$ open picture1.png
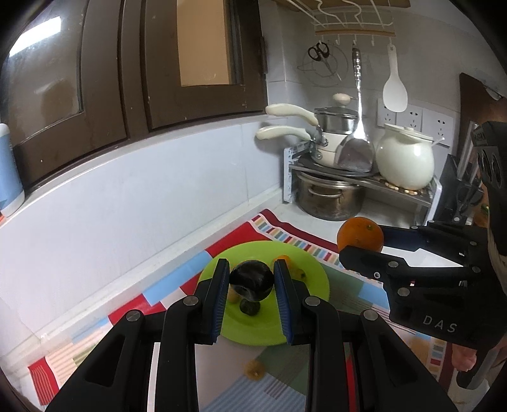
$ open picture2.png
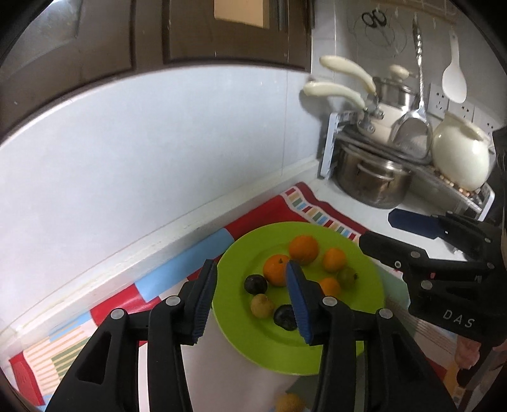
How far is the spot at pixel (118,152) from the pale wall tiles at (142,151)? 27 mm
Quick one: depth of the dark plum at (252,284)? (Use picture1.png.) 110 mm
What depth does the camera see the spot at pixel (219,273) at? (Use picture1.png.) 98 mm
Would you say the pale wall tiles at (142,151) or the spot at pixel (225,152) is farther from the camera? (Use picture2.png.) The spot at pixel (225,152)
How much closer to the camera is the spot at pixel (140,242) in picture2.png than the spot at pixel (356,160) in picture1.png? 168 mm
